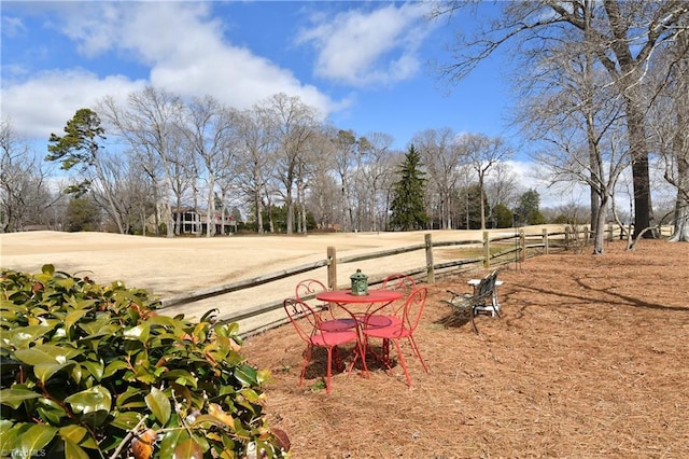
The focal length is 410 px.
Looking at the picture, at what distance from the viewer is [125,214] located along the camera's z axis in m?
50.4

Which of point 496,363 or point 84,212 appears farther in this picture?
point 84,212

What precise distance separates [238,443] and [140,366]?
14.7 inches

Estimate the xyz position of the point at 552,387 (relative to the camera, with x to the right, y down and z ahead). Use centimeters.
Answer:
(200, 152, 392)

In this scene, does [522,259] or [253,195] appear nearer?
[522,259]

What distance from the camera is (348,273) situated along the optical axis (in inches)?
504

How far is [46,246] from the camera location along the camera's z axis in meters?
23.6

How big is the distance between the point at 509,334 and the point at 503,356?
32.9 inches

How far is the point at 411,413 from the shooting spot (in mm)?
3400

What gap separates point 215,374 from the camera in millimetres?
1381

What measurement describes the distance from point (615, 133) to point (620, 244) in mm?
8267

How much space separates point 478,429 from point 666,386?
6.72 feet

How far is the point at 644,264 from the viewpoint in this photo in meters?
10.1

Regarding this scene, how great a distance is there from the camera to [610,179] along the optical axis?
11.4 meters

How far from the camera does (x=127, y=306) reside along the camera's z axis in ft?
6.68

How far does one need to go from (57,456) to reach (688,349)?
5.75 metres

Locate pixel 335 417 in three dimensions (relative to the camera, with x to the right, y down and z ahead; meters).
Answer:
(-0.08, 1.55, 3.37)

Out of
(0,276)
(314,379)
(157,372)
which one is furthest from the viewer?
(314,379)

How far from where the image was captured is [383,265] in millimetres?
14641

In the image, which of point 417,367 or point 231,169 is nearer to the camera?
point 417,367

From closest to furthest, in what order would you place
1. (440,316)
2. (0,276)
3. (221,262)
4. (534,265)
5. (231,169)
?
(0,276) < (440,316) < (534,265) < (221,262) < (231,169)

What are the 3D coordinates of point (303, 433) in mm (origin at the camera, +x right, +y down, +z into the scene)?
(-320, 1575, 3145)

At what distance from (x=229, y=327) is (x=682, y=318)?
6.28m
